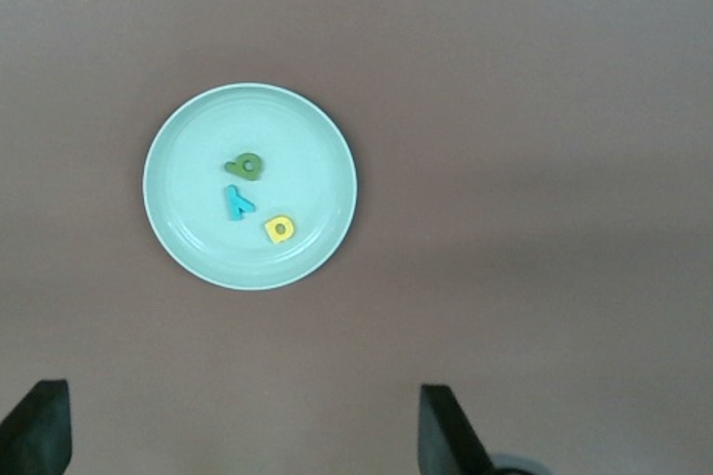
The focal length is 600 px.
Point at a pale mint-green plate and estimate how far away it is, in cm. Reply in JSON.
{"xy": [307, 180], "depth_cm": 57.1}
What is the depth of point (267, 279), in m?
0.583
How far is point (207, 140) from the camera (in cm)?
56.1
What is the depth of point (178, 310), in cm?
60.9
